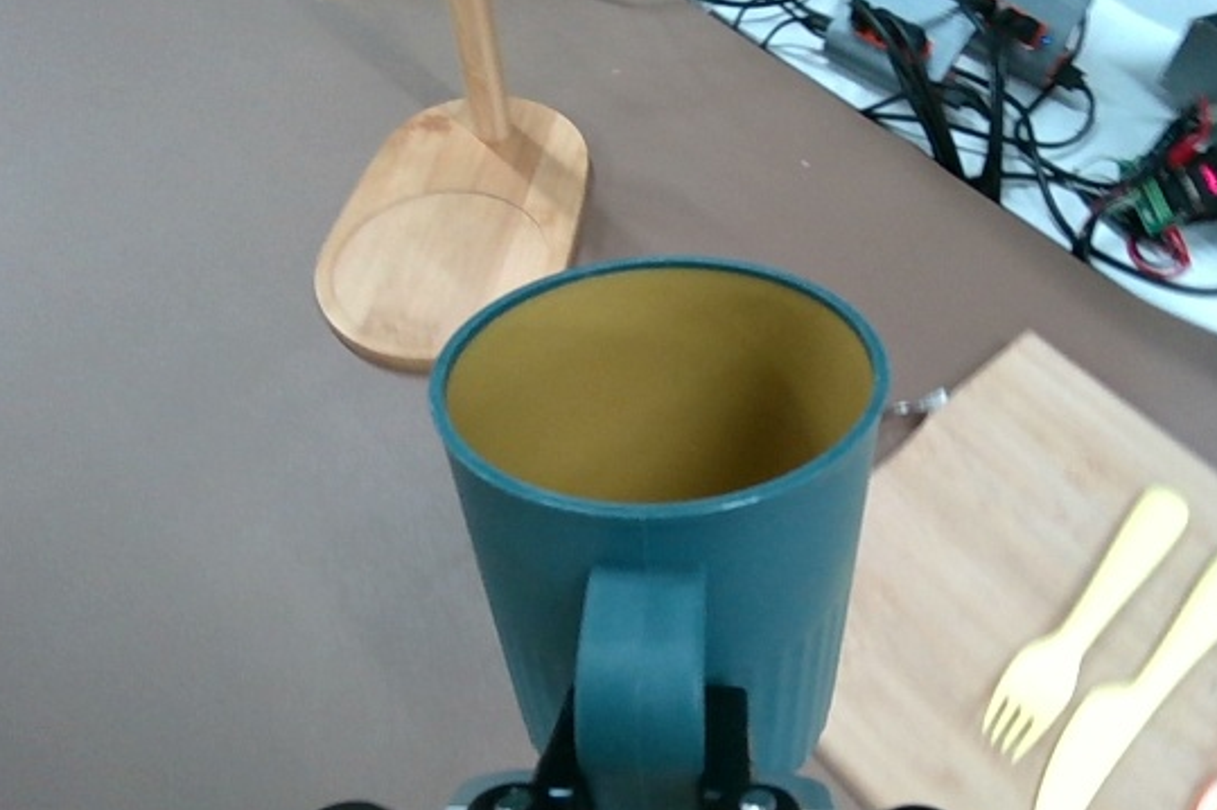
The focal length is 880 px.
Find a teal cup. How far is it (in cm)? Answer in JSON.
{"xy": [660, 423], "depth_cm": 19.5}
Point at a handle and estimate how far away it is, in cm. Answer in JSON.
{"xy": [1157, 522], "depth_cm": 40.2}
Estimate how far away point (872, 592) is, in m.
0.386
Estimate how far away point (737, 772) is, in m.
0.129
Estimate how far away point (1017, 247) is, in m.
0.527
